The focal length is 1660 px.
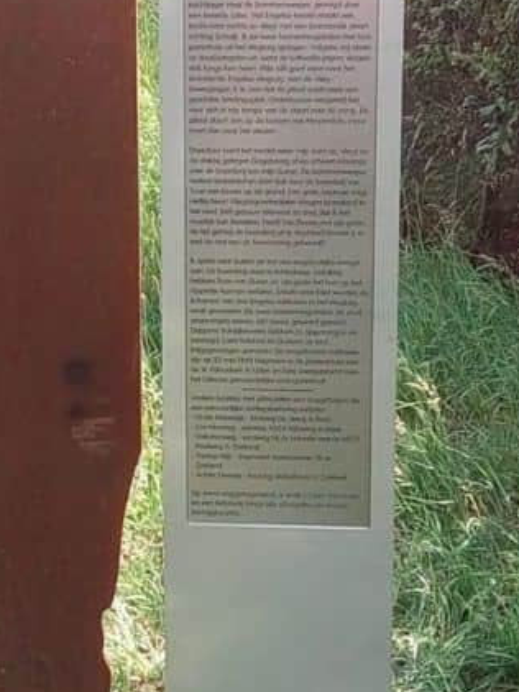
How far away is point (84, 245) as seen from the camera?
2.23 m

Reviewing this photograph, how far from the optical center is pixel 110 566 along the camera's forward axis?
2.32 meters

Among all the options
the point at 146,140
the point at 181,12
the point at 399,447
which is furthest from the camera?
the point at 146,140

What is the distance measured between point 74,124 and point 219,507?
1.81 feet

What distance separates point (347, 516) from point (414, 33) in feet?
12.8

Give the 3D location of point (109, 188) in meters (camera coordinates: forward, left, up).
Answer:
(2.21, 0.20, 0.21)

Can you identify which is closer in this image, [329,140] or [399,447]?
[329,140]

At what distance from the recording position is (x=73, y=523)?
7.58ft

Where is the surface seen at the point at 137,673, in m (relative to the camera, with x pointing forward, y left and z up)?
(3.40, 0.25, -0.67)

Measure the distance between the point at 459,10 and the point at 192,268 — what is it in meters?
3.72

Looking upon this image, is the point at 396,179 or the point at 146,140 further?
the point at 146,140

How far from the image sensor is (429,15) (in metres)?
5.80

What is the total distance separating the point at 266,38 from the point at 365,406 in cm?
50

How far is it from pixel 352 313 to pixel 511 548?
1.71 m

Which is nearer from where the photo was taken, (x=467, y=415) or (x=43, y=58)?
(x=43, y=58)

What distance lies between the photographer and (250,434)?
88.2 inches

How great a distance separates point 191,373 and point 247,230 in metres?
0.21

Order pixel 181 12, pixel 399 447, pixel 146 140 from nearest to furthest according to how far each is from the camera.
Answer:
pixel 181 12 → pixel 399 447 → pixel 146 140

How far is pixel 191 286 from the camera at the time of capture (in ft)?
7.22

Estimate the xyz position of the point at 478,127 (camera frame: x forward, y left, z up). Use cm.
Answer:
(553, -72, 72)

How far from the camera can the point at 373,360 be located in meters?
2.21

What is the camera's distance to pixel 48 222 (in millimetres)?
2223

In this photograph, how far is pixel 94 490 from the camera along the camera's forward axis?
230cm
